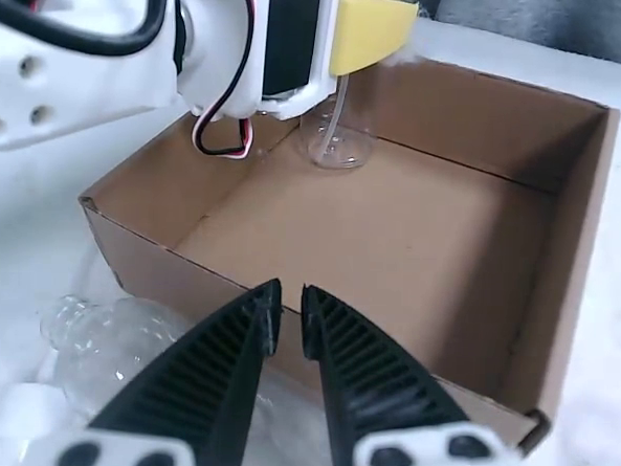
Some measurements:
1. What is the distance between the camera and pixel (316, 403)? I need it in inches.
Depth: 7 in.
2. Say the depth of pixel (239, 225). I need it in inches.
10 in from the camera.
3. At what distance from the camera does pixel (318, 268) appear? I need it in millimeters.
About 226 mm from the camera.
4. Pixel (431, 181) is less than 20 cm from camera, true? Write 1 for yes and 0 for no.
0
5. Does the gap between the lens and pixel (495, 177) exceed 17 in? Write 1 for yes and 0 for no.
0
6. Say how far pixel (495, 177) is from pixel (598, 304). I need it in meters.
I get 0.09 m.
